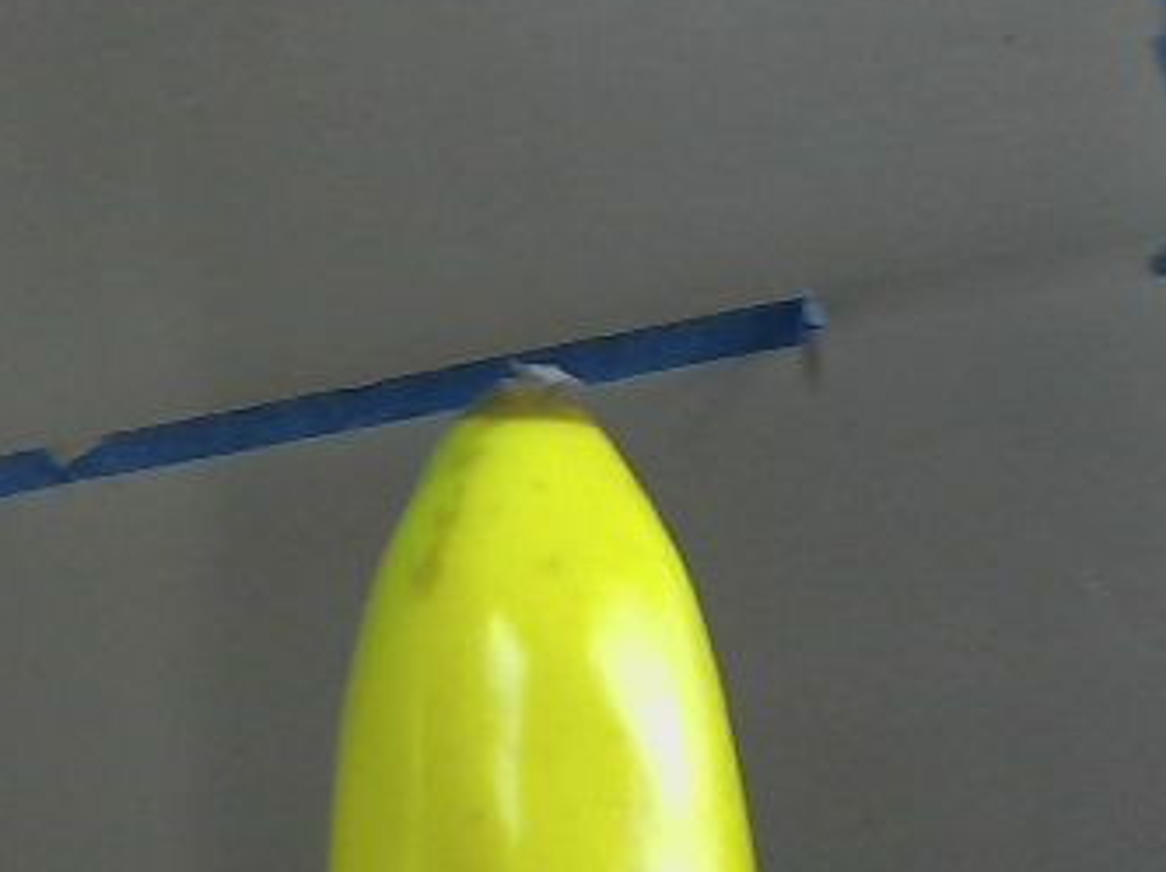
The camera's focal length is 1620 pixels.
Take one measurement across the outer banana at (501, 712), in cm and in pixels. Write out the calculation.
Real size ≈ 3.7 cm
Edges: (344, 712), (726, 712)
Size in the image = 726 - 344 = 382 px
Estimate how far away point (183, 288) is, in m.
0.400
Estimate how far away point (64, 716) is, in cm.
38.9
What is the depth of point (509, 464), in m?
0.157
